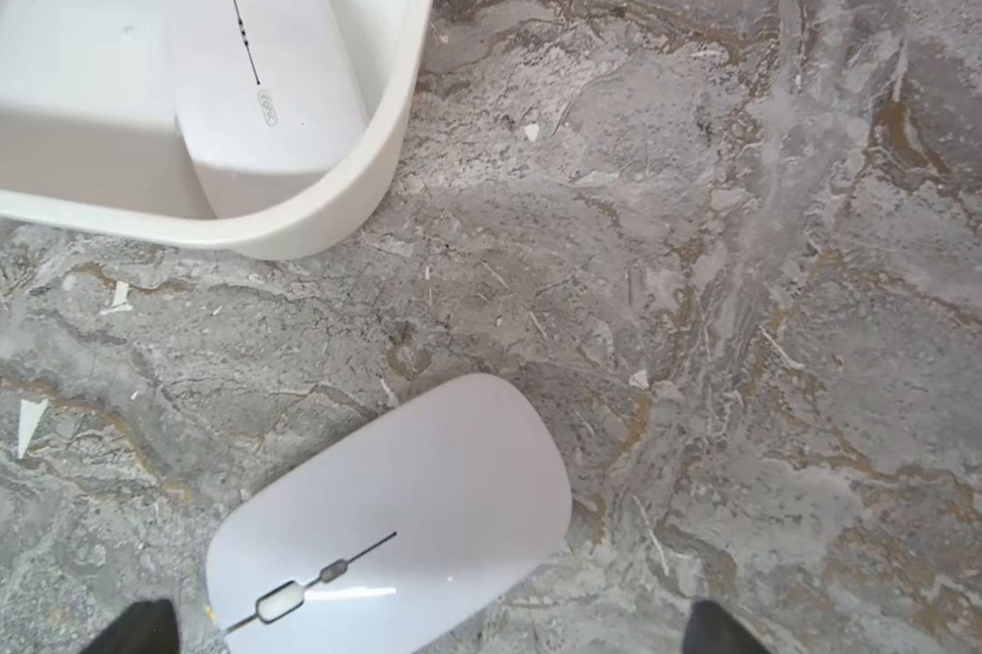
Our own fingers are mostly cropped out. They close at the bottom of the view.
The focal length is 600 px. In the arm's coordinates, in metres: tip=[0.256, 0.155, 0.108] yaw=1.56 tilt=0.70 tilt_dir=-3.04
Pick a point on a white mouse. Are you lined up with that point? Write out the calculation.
White mouse: at (395, 532)
Going straight down, the gripper lands at: (458, 547)
Error right in the picture ≈ -0.018 m
Error up in the picture ≈ 0.004 m
Picture right, in the arm's axes = (cos(yaw), sin(yaw)) = (cos(1.56), sin(1.56)) = (0.011, 1.000)
Picture up, in the arm's axes = (-sin(yaw), cos(yaw)) = (-1.000, 0.011)
Move = error right × picture right + error up × picture up = -0.018 × (0.011, 1.000) + 0.004 × (-1.000, 0.011) = (-0.004, -0.018) m
Goal = tip + move = (0.256, 0.155) + (-0.004, -0.018) = (0.252, 0.137) m
Distance to move = √((-0.004)² + (-0.018)²) = 0.018 m
Lined up (within 0.02 m)? 0.018 < 0.02, so yes
